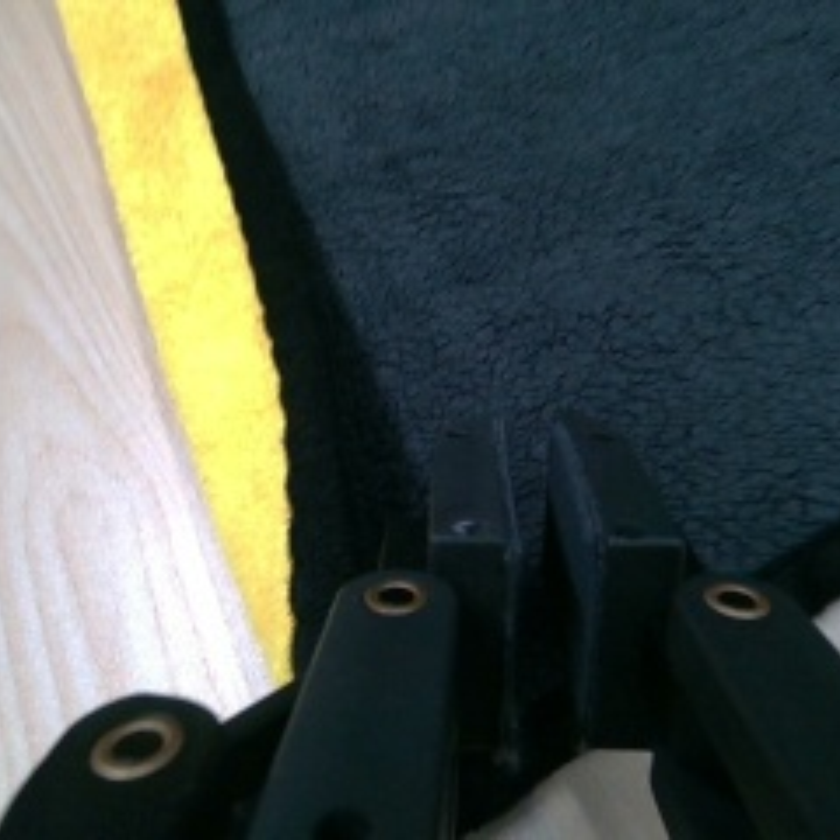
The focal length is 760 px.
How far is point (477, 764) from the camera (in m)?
0.088
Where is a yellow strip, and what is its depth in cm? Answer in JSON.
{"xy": [124, 36], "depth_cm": 19.8}
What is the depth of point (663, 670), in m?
0.072
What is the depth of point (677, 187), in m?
0.154
